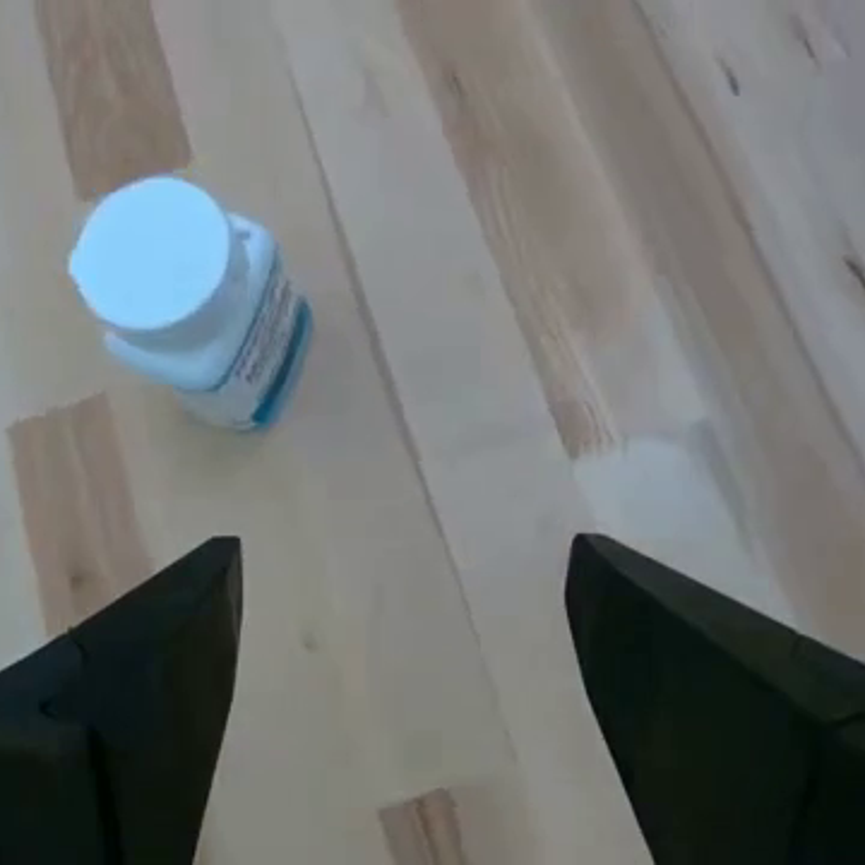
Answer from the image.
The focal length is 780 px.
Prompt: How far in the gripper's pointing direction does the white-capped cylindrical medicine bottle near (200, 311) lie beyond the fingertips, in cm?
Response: It's 8.4 cm.

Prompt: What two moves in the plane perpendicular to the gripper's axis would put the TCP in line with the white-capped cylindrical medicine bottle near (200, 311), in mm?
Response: Go 43 mm left and 21 mm up.

